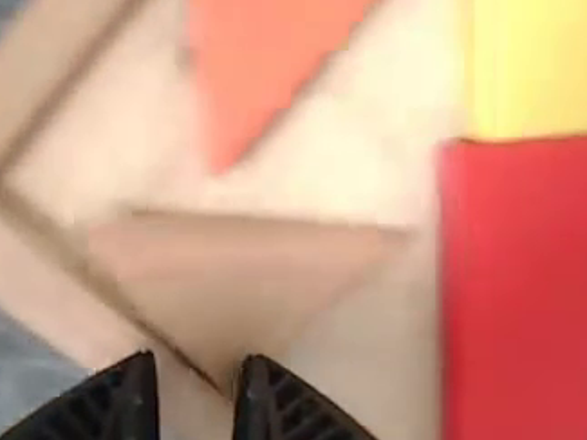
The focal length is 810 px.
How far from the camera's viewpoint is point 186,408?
129 millimetres

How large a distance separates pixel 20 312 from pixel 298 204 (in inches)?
1.79

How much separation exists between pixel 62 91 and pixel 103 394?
43mm

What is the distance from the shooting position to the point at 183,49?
0.383 feet

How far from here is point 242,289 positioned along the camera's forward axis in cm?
12.5

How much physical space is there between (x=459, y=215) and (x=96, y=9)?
0.06m

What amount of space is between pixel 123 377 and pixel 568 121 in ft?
0.24

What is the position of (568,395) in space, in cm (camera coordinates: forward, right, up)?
(12.9, 4.2, -2.7)

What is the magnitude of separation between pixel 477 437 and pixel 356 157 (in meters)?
0.05

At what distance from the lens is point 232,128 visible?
0.380 ft

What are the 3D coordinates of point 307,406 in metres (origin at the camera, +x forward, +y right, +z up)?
(0.113, 0.002, -0.026)

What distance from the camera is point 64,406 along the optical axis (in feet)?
0.34

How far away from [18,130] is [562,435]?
95 millimetres

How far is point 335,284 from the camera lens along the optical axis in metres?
0.13

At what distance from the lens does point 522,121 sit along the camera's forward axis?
0.12 metres

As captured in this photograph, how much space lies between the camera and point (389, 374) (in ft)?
0.44

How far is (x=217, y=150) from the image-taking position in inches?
4.59

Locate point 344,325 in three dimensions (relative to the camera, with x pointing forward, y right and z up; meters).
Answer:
(0.131, 0.008, -0.017)
